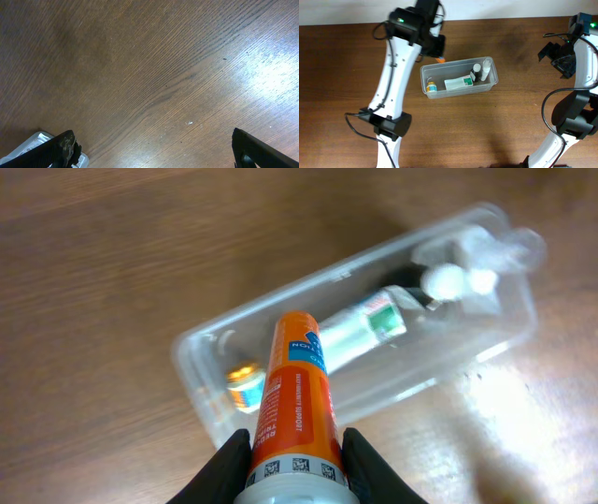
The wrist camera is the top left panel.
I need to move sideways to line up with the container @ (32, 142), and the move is 19.4 cm left.
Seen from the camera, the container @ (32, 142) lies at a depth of 25.2 cm.
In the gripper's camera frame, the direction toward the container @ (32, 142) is down.
